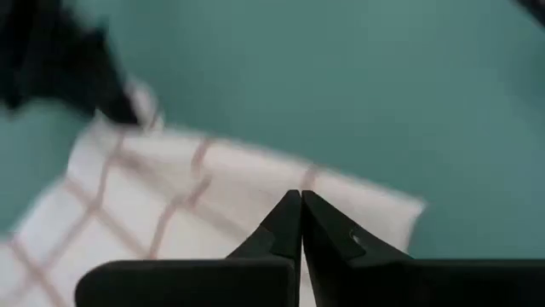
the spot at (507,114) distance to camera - 8.1 inches
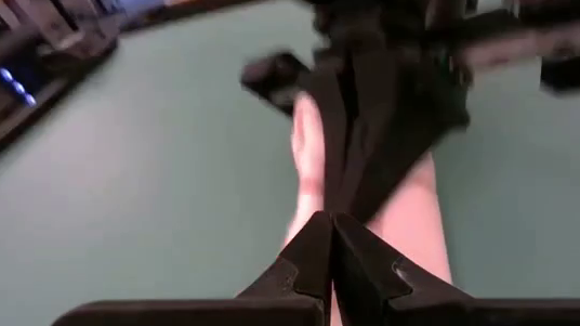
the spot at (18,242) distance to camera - 10.8 inches
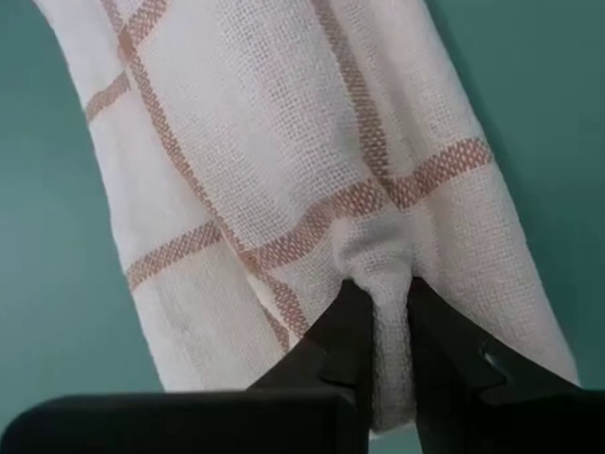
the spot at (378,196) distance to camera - 3.9 inches
